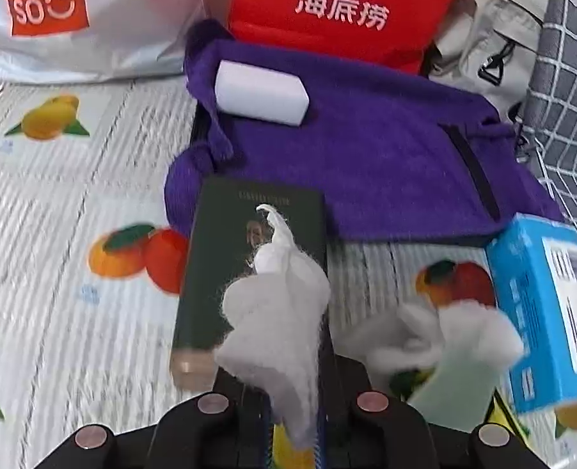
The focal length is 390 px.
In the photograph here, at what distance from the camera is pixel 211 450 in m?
0.07

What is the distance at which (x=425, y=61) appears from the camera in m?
0.46

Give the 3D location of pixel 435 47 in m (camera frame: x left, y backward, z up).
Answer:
(-0.180, -0.415, 0.226)

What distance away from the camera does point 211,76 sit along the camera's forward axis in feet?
1.11

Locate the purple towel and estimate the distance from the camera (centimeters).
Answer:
(360, 160), 35.7 centimeters

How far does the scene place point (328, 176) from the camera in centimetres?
33.5

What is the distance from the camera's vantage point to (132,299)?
0.25 meters

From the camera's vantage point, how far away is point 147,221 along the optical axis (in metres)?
0.28

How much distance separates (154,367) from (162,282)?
0.195 ft

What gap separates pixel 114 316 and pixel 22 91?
277 mm

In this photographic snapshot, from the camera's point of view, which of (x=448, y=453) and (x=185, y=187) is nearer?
(x=448, y=453)

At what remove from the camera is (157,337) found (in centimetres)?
23.6

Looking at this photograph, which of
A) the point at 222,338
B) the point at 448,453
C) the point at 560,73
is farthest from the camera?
the point at 560,73

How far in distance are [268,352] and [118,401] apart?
16.4cm

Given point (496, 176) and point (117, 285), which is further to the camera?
point (496, 176)

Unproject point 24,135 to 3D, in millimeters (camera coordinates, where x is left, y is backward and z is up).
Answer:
(243, -294, 89)

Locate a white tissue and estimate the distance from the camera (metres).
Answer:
[278,324], 0.108 metres

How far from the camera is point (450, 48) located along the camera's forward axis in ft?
1.35

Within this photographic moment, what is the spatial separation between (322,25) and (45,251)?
339 mm
